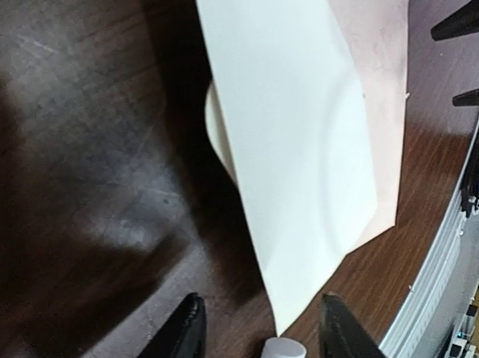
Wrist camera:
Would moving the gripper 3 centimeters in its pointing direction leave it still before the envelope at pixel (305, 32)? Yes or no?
Yes.
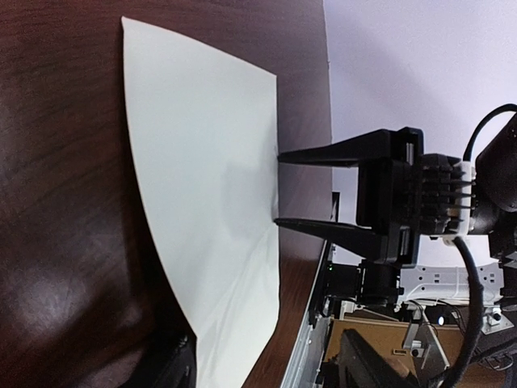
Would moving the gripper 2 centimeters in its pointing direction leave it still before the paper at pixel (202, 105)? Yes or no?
Yes.
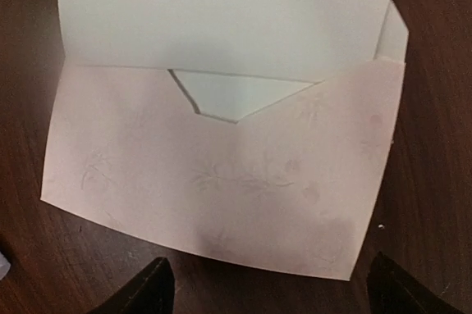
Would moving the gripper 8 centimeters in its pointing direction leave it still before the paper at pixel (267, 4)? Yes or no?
No.
